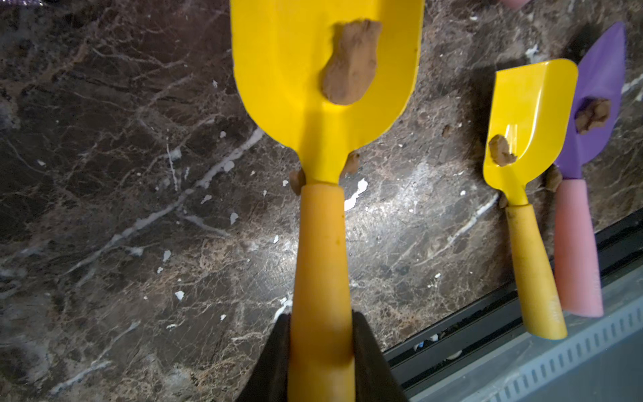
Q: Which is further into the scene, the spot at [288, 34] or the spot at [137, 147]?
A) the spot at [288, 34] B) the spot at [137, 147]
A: B) the spot at [137, 147]
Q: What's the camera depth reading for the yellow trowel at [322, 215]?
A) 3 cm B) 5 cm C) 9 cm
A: C) 9 cm
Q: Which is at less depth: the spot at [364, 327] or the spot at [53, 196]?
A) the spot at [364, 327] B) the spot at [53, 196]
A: A) the spot at [364, 327]
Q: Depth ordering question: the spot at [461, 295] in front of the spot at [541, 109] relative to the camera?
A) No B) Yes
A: A) No
